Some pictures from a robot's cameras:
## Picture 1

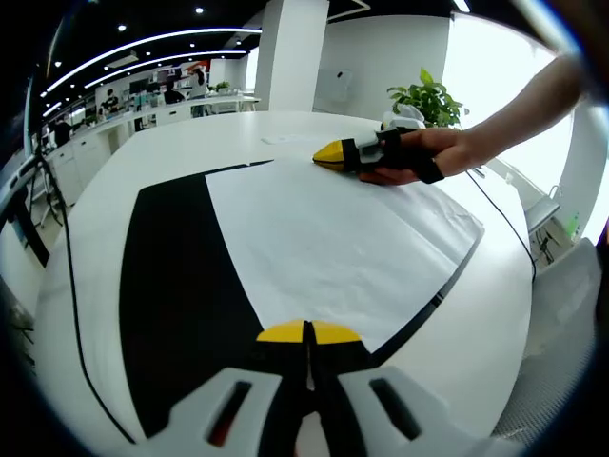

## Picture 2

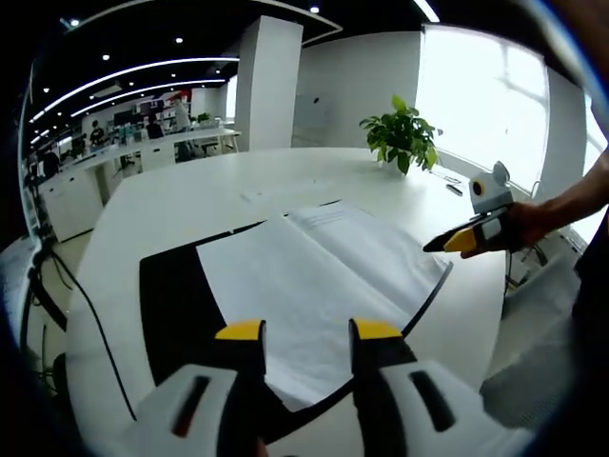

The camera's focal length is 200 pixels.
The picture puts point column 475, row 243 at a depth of 20.2 cm.
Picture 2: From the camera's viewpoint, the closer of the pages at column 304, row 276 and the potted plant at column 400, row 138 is the pages.
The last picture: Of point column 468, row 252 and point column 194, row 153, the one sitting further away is point column 194, row 153.
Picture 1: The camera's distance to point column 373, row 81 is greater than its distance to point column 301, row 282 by 207.2 cm.
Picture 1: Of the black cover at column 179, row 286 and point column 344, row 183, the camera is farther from point column 344, row 183.
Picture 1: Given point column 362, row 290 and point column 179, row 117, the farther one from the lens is point column 179, row 117.
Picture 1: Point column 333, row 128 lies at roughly 66.5 cm from the camera.
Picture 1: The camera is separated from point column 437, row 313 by 13.4 cm.
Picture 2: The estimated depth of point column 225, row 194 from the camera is 49.8 cm.
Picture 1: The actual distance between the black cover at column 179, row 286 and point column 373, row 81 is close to 320.5 cm.
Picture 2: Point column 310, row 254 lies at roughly 31.2 cm from the camera.
